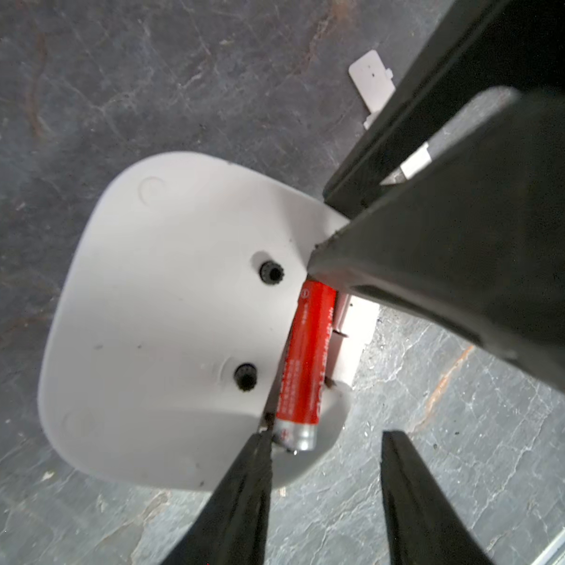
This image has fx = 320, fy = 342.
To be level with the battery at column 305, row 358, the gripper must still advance 0.5 in.
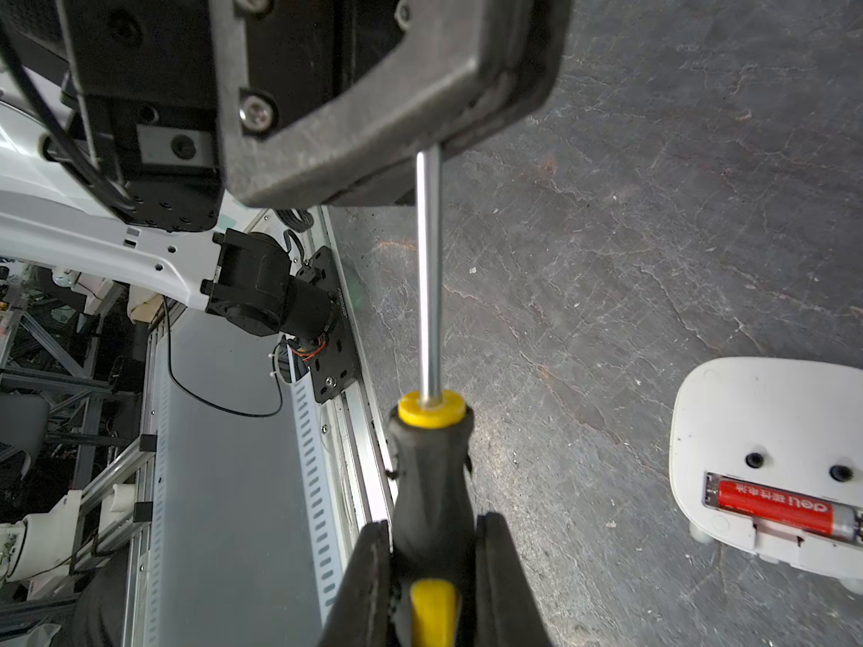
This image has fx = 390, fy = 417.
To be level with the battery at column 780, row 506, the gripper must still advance 2.7 in.
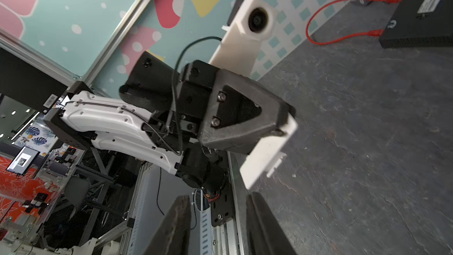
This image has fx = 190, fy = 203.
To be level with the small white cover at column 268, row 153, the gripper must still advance 1.4 in.
